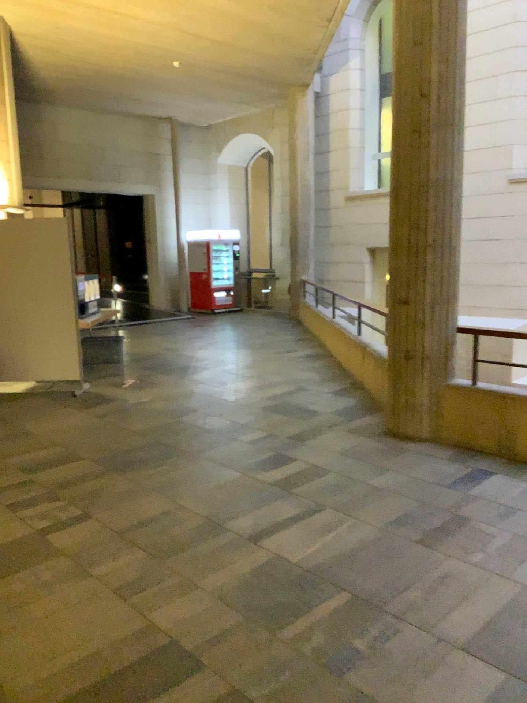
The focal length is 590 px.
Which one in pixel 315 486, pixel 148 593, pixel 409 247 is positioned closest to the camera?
pixel 148 593

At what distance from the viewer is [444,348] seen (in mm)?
4570

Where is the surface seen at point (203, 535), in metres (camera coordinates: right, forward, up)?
(-0.32, 3.19, -1.04)

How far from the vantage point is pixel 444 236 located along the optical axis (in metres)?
4.42

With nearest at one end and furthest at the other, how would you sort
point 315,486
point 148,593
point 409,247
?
point 148,593 < point 315,486 < point 409,247

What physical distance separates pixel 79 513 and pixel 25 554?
478mm

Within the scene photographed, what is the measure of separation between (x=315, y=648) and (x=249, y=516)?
1175mm

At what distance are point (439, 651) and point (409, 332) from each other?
8.90ft

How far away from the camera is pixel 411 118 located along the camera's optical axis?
14.2 feet

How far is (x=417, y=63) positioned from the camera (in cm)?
425

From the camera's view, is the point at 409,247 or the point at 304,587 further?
the point at 409,247

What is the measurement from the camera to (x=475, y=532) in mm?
3160

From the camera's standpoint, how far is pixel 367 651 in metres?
2.26

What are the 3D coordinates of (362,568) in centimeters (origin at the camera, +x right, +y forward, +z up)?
(48, 284, -109)

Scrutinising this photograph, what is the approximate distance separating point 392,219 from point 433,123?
29.3 inches

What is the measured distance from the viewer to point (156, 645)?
2.33 metres

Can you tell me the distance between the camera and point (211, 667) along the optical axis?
2.19 meters

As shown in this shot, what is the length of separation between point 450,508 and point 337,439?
136 centimetres

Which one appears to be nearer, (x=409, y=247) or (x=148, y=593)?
(x=148, y=593)

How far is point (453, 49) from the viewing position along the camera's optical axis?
4.28 m

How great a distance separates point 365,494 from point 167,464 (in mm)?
1453

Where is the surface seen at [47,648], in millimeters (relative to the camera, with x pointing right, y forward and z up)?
(-854, 2326, -1205)
